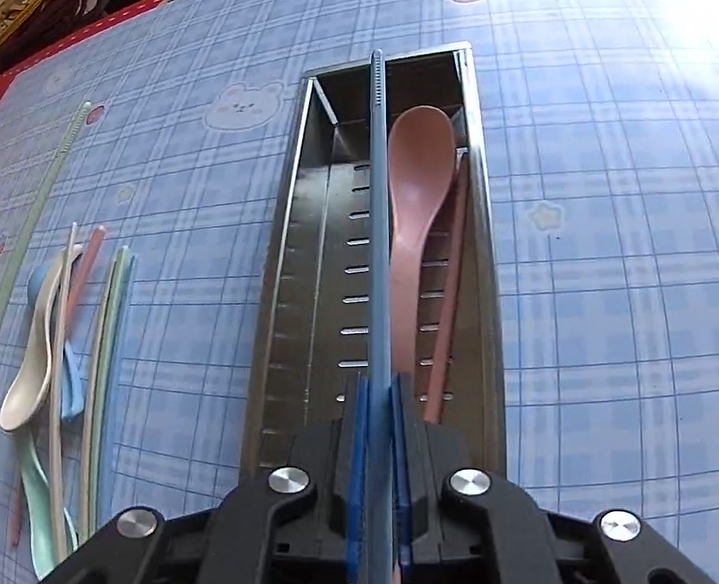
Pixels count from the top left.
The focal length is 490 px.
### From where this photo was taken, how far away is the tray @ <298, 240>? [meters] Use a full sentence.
The tray @ <298, 240> is at a depth of 0.230 m.

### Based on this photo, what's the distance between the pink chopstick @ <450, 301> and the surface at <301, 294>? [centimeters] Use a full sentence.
The pink chopstick @ <450, 301> and the surface at <301, 294> are 6.9 cm apart.

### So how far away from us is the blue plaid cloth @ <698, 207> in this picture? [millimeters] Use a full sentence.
Seen from the camera, the blue plaid cloth @ <698, 207> lies at a depth of 201 mm.

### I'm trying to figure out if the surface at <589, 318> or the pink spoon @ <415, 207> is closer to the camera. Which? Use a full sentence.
Between the surface at <589, 318> and the pink spoon @ <415, 207>, the one more in the foreground is the surface at <589, 318>.

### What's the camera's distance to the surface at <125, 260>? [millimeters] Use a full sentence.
The surface at <125, 260> sits 298 mm from the camera.

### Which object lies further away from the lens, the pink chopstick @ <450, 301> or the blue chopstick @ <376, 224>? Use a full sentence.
Of the pink chopstick @ <450, 301> and the blue chopstick @ <376, 224>, the more remote from the camera is the pink chopstick.

